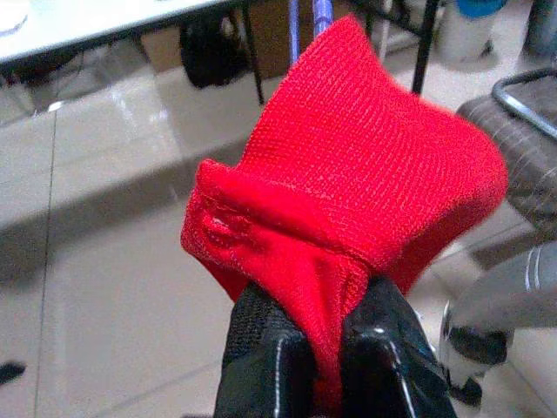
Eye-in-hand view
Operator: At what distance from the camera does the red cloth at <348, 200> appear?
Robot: 6.8 centimeters
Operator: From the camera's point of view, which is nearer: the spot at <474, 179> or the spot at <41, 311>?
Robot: the spot at <474, 179>
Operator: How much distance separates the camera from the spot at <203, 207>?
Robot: 7.8 centimeters
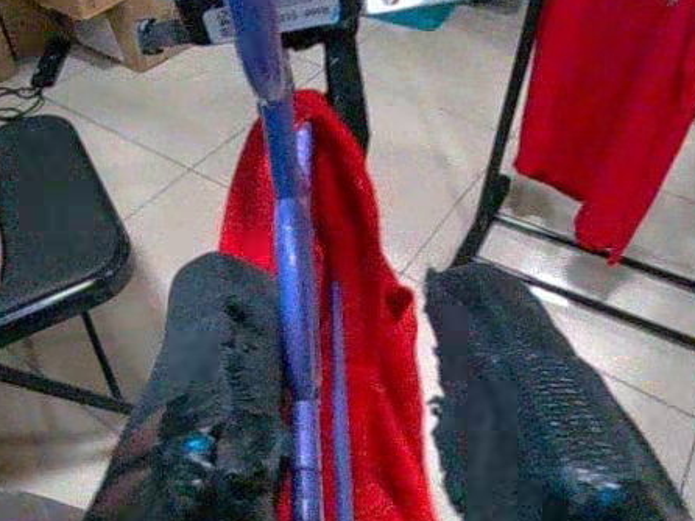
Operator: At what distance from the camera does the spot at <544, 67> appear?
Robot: 99.5 centimeters
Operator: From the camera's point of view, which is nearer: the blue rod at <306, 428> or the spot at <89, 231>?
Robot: the blue rod at <306, 428>
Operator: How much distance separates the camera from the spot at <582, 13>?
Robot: 93.3 centimeters
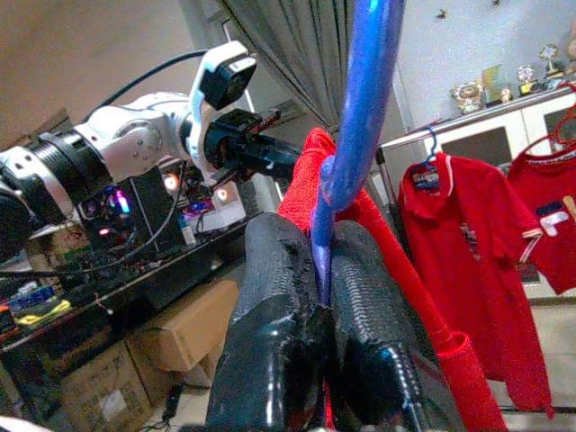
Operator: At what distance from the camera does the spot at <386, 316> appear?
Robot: 6.0 centimeters
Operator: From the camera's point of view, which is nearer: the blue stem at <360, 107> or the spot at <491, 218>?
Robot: the blue stem at <360, 107>
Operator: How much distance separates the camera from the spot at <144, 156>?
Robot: 36.2 centimeters
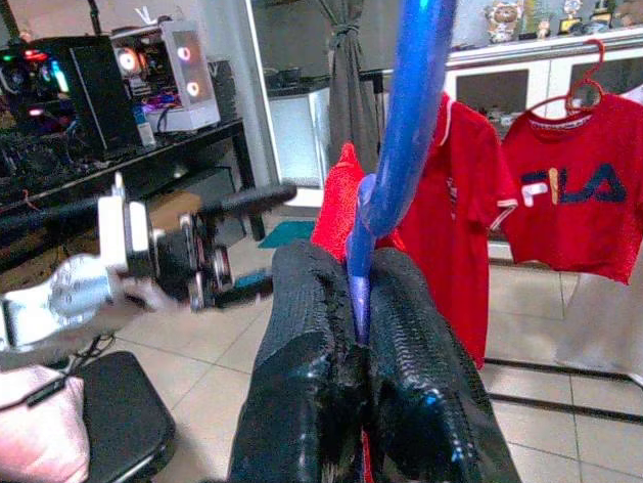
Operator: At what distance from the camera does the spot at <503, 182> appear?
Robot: 79.4 centimeters
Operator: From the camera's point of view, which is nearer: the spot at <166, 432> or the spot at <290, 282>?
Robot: the spot at <290, 282>
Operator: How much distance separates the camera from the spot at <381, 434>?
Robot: 6.2 centimeters
